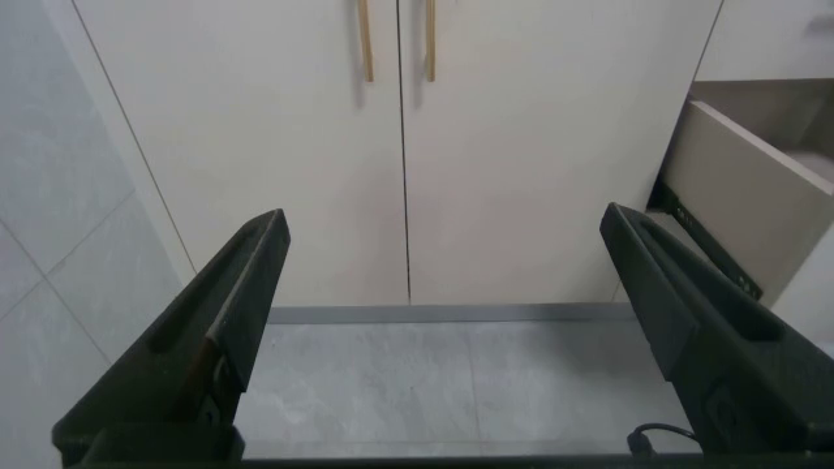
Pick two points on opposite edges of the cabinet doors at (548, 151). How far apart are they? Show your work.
Actual size ≈ 40.7 cm
Endpoints: (405, 151), (663, 151)
Size in pixels = 663 - 405 = 258 px
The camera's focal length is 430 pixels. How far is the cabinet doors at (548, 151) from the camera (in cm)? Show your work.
Depth = focal length × actual size / size in pixels = 430 × 40.7 / 258 = 67.8 cm
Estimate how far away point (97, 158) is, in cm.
60.1
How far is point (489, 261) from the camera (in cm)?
81.6
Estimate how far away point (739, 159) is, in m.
0.535
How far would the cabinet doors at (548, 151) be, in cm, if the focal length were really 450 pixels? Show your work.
Depth = focal length × actual size / size in pixels = 450 × 40.7 / 258 = 71.0 cm
